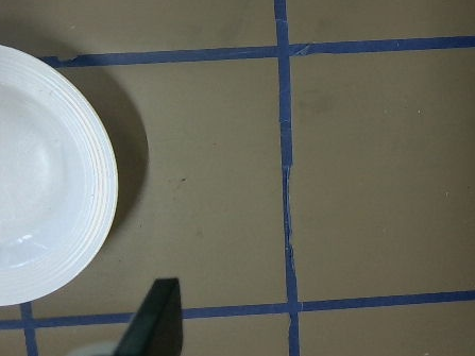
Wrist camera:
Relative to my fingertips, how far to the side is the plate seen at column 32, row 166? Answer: 23.6 cm left, more or less.
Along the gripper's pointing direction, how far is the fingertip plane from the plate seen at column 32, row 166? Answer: Something like 26.4 cm.
